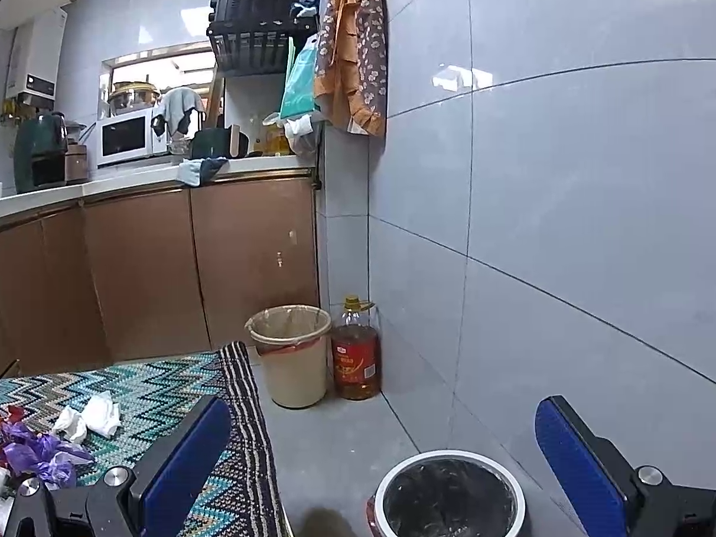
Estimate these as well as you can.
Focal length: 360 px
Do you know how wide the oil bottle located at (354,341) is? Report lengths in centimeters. Around 15 cm.
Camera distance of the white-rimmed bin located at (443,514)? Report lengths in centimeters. Around 63 cm.
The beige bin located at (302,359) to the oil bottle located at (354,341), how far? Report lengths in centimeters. Around 18 cm.
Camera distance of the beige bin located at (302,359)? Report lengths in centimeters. Around 108 cm.
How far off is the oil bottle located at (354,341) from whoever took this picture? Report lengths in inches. Around 45 in.
